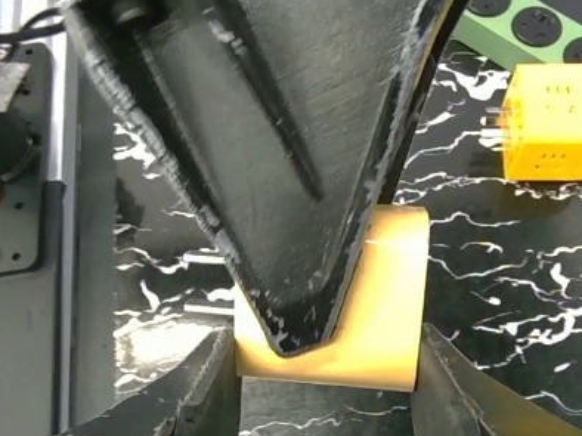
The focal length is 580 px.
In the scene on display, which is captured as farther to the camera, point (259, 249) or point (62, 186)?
point (62, 186)

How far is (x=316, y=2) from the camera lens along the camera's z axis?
9.8 centimetres

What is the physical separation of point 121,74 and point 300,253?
44 millimetres

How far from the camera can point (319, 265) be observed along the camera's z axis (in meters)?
0.112

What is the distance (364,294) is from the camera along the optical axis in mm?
124

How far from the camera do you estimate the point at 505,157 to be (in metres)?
0.410

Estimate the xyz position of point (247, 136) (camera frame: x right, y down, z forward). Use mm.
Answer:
(-8, -14, 107)

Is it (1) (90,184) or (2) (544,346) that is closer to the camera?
(2) (544,346)

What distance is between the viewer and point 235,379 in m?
0.126

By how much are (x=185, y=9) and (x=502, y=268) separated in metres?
0.332

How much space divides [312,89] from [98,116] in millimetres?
410

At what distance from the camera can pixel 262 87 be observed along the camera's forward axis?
0.333 feet

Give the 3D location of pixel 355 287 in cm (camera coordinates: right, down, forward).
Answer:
(1.4, 1.5, 12.4)

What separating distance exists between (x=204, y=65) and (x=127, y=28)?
14 mm

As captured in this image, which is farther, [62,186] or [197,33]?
[62,186]

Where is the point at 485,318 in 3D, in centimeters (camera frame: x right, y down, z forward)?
(12.9, 6.6, 37.1)

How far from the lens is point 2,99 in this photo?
38.0cm

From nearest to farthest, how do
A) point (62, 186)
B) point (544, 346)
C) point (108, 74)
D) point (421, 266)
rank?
point (108, 74) → point (421, 266) → point (544, 346) → point (62, 186)

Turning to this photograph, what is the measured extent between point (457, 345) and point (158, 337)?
0.655ft

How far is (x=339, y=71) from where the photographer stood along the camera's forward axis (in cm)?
10.0

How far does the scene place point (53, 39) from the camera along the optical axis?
511 mm

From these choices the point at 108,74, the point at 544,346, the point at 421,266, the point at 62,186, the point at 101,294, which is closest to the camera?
the point at 108,74

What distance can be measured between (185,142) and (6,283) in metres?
0.366
